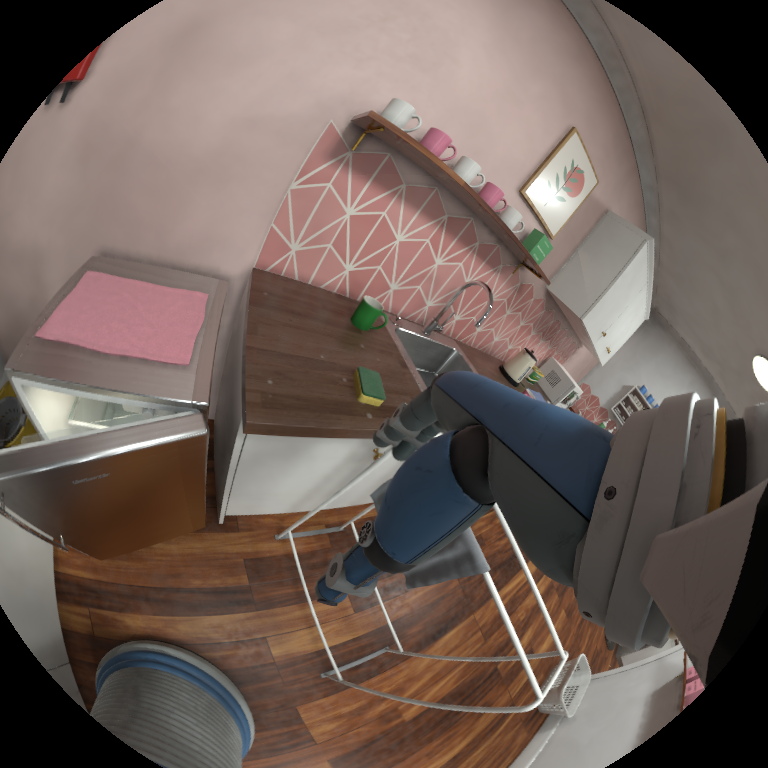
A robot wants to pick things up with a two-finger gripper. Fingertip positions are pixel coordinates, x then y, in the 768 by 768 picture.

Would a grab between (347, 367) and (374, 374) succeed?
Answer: No

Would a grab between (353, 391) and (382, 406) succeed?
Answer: Yes

